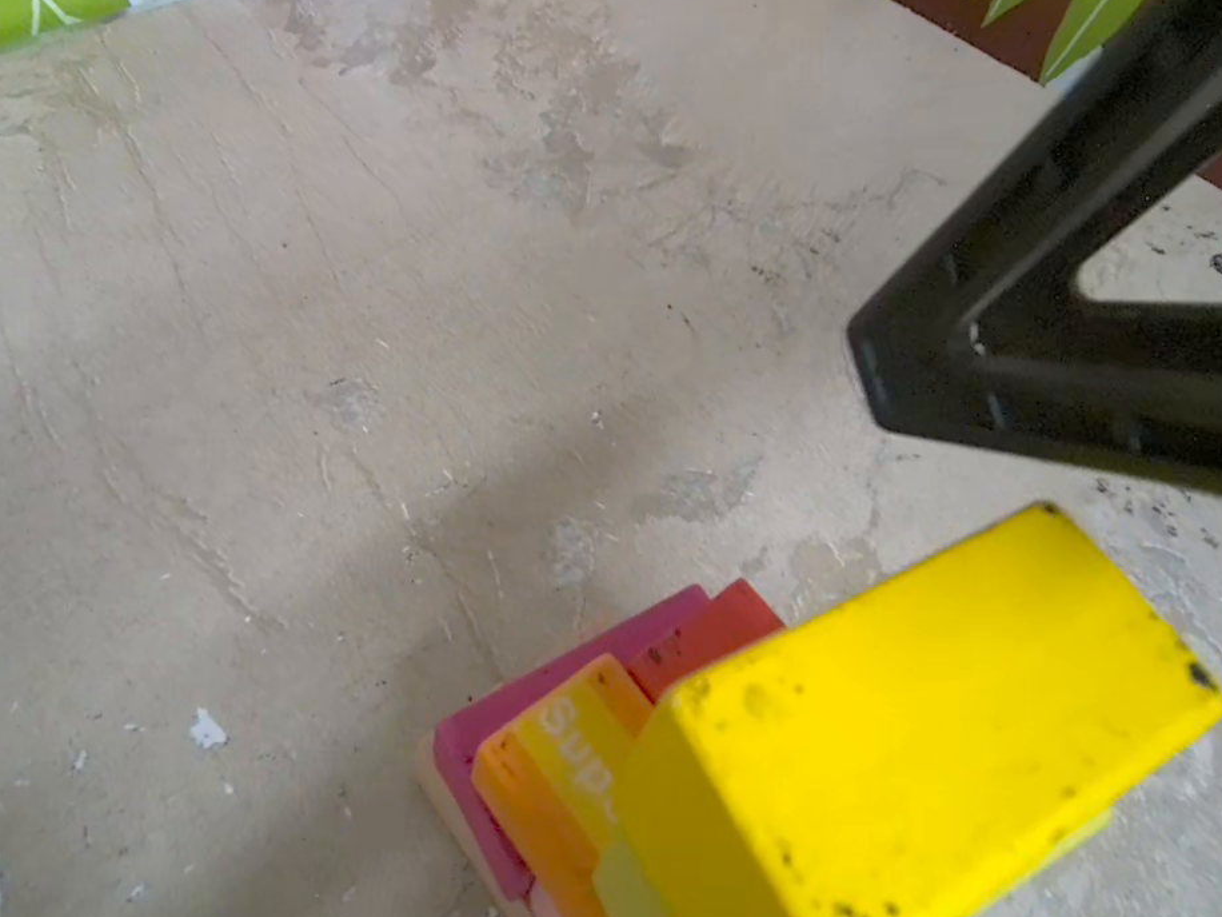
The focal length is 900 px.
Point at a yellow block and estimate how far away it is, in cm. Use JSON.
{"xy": [855, 777], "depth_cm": 8.5}
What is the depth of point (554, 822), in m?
0.138
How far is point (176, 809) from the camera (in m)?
0.171
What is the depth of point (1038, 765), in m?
0.089
